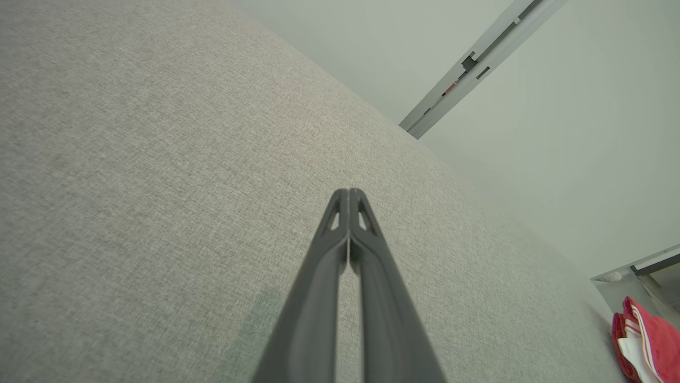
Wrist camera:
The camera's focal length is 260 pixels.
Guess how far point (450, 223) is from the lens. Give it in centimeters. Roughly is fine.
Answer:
30 cm.
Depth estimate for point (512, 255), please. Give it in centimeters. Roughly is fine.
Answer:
34 cm.
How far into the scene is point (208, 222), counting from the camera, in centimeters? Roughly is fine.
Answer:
15 cm.
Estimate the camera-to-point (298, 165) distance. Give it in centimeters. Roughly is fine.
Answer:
22 cm.
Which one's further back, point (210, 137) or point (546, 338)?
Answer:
Point (546, 338).
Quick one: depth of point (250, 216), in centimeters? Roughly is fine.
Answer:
17 cm.
